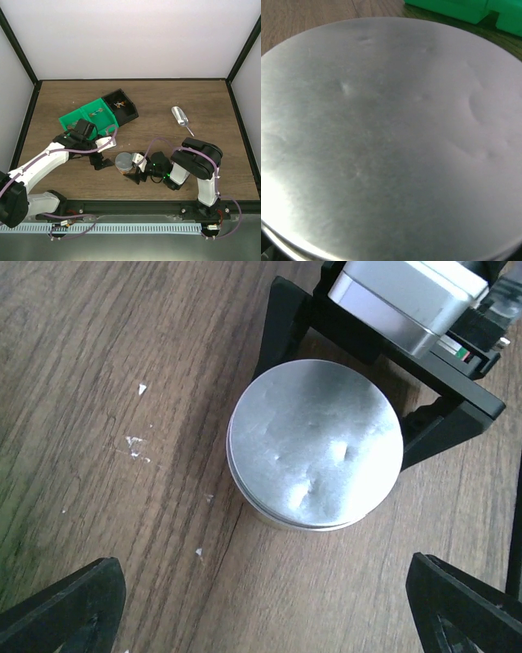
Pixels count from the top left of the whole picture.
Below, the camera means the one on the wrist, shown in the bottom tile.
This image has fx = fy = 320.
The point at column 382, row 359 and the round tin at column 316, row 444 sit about 13.0 cm from each other.
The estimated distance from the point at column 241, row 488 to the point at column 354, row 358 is 14.7 cm.
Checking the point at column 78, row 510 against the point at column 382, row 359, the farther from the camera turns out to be the point at column 382, row 359.
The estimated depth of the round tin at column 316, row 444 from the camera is 14.7 cm.
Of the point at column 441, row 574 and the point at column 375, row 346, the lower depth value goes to the point at column 441, row 574.
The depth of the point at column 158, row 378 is 22.3 cm.
